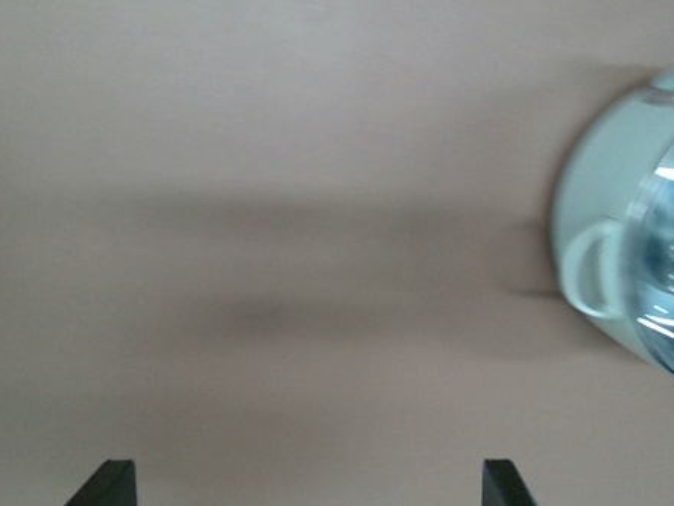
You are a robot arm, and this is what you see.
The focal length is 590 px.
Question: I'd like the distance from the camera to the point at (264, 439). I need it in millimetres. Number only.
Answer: 564

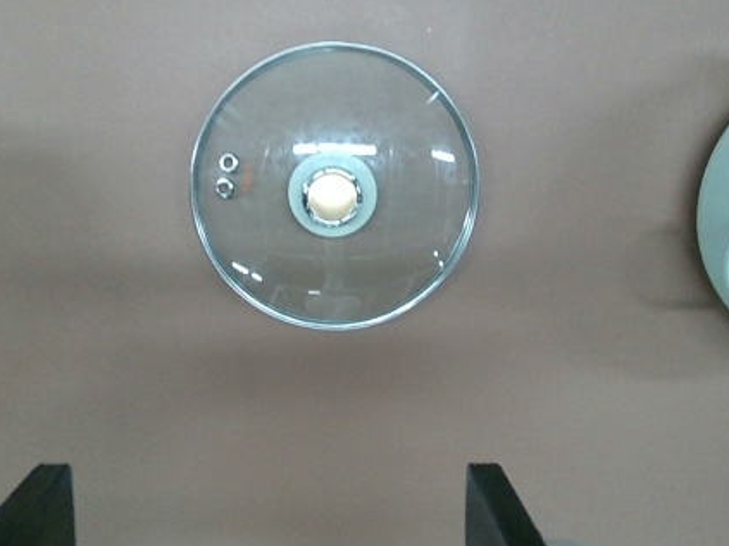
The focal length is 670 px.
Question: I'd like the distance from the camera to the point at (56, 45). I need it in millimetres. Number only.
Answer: 519

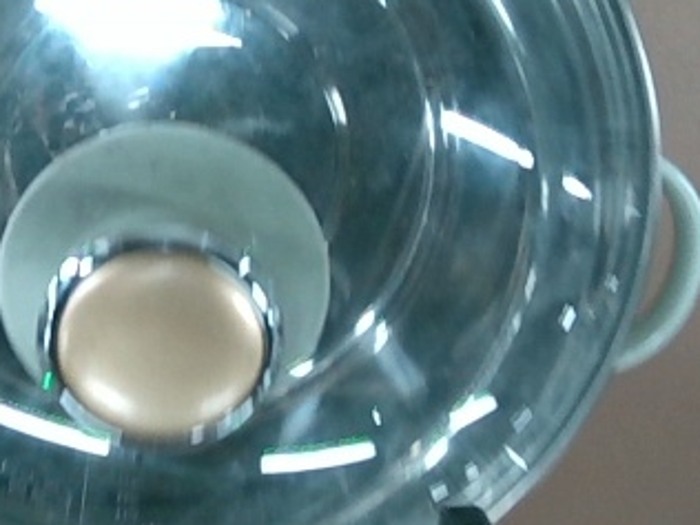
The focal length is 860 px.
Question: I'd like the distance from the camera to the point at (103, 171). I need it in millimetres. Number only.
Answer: 154

